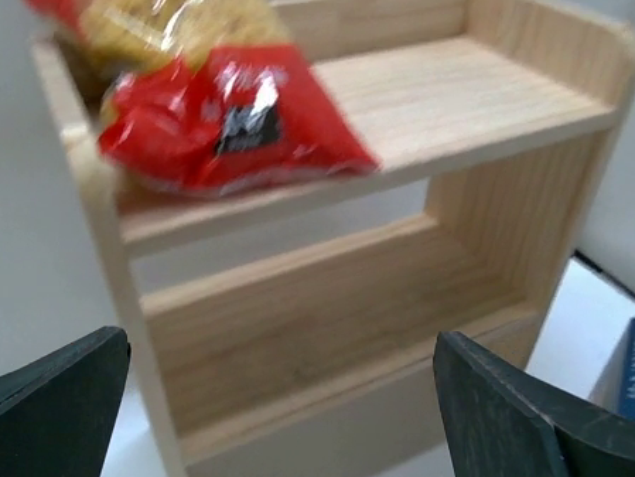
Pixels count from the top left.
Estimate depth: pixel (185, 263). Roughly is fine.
around 60 cm
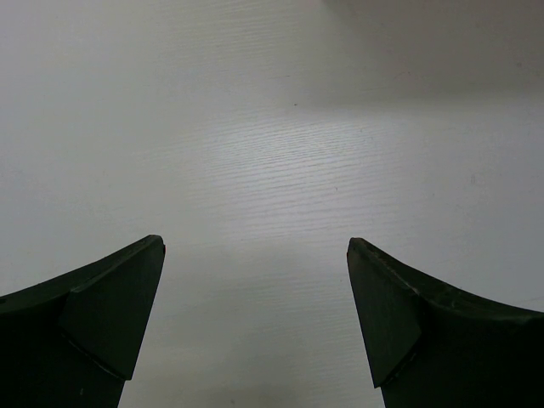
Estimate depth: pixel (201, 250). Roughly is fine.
around 29 cm
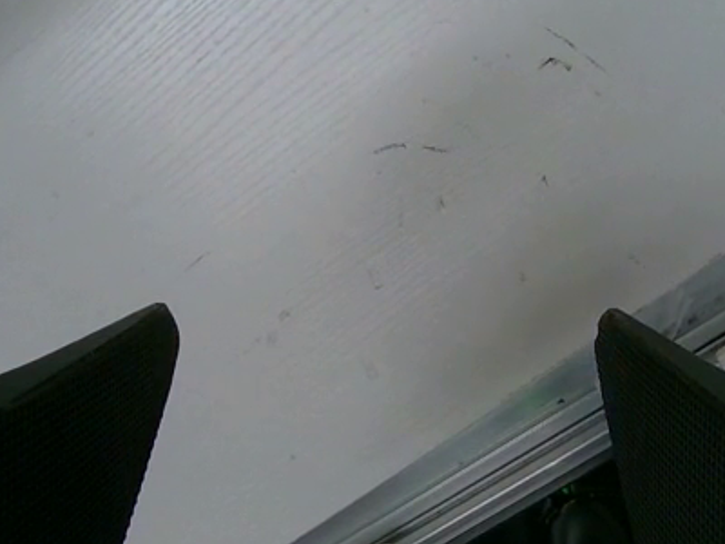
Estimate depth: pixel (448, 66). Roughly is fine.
around 33 cm
